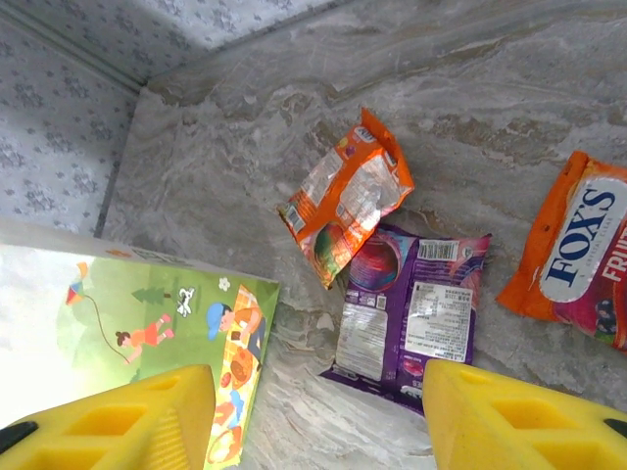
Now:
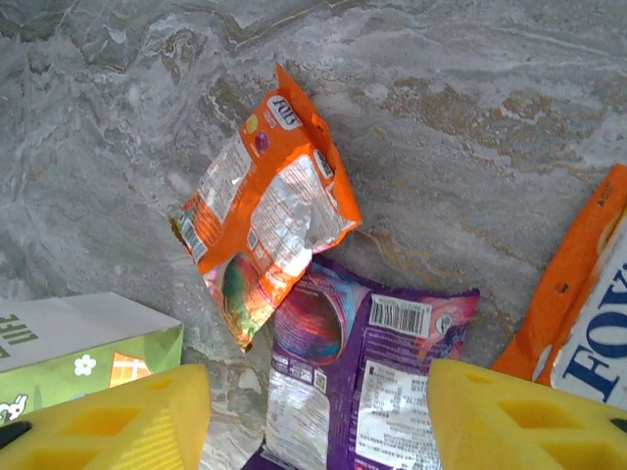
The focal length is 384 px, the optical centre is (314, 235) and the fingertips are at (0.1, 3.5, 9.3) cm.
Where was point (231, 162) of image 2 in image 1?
[328, 165]
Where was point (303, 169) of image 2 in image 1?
[377, 164]
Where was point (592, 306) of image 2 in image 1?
[562, 233]
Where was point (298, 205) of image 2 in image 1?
[373, 184]
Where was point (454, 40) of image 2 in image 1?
[476, 91]
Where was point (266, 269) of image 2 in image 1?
[349, 225]
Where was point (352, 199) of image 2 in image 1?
[408, 174]
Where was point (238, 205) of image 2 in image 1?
[331, 190]
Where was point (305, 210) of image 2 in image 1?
[377, 187]
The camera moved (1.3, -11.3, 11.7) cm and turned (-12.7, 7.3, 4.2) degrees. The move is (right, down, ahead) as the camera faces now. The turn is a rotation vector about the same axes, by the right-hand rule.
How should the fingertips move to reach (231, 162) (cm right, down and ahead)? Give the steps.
Match in image 1: (328, 165)
Lens distortion: small
Without the rotation = (328, 165) rotated by (12.7, -7.3, -4.2) degrees = (269, 72)
Shift in y = 72 − 162 = -90 px
Pixels from centre = 72 − 235 = -163 px
Depth = (focal length × move down − pixels from centre × move ahead) ÷ shift = (384 × (-11.3) − (-163) × 11.7) ÷ (-90) = (-4339.2 − (-1907.1)) ÷ (-90) = -2432.1 ÷ (-90) = 27.0 cm
Right of the camera = (x − centre x) × depth ÷ focal length = (231 − 314) × 27.0 ÷ 384 = -5.8 cm
Down from the camera = (y − centre y) × depth ÷ focal length = (162 − 235) × 27.0 ÷ 384 = -5.1 cm
From the fingertips = (right, down, depth) − fingertips = (-5.8, -5.1, 27.0) − (0.1, 3.5, 9.3) = (-5.9, -8.6, 17.7) cm
Between the fingers? no
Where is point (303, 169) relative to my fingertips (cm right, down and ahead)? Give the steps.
Match in image 1: (377, 164)
Lens distortion: small
Without the rotation = (377, 164) rotated by (12.7, -7.3, -4.2) degrees = (321, 69)
Shift in y = 69 − 169 = -100 px
Pixels from centre = 69 − 235 = -166 px
Depth = (focal length × move down − pixels from centre × move ahead) ÷ shift = (384 × (-11.3) − (-166) × 11.7) ÷ (-100) = (-4339.2 − (-1942.2)) ÷ (-100) = -2397 ÷ (-100) = 24.0 cm
Right of the camera = (x − centre x) × depth ÷ focal length = (303 − 314) × 24.0 ÷ 384 = -0.7 cm
Down from the camera = (y − centre y) × depth ÷ focal length = (169 − 235) × 24.0 ÷ 384 = -4.1 cm
From the fingertips = (right, down, depth) − fingertips = (-0.7, -4.1, 24.0) − (0.1, 3.5, 9.3) = (-0.8, -7.6, 14.7) cm
Between the fingers? no
